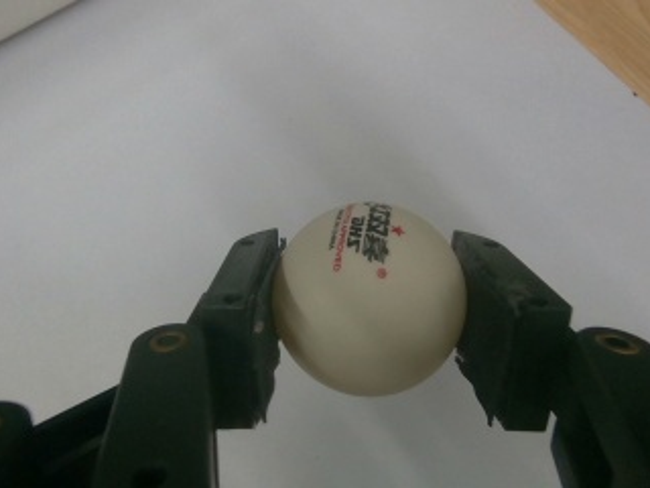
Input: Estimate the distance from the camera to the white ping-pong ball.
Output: 7.1 centimeters
